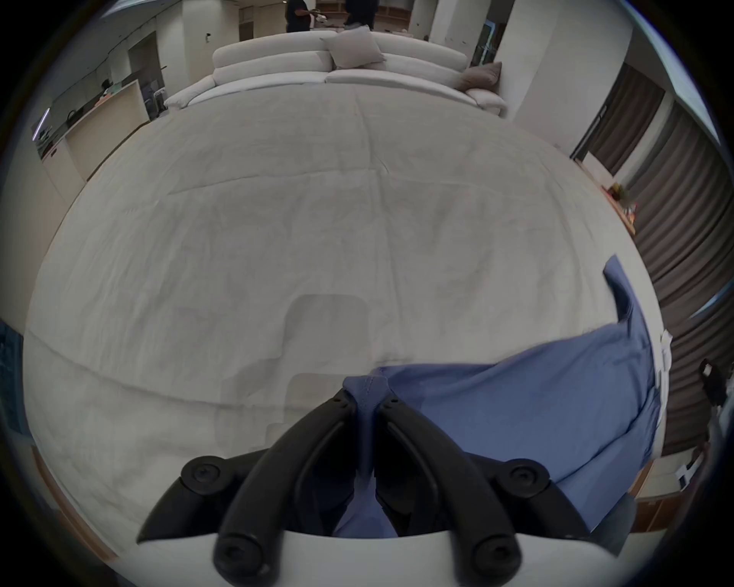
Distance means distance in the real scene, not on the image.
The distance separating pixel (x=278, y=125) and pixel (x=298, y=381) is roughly 0.354 metres.
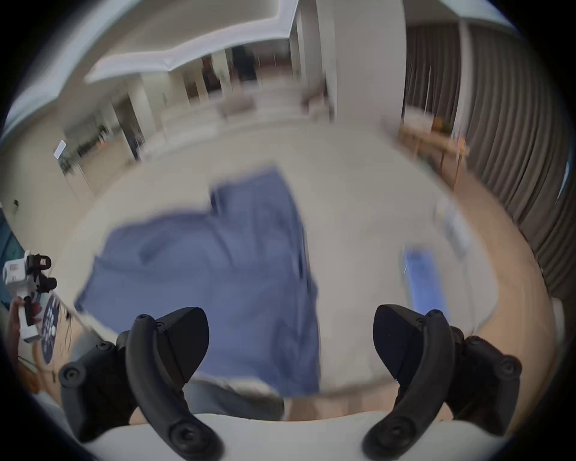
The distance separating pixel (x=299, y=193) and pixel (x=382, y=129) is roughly 1.886 metres.
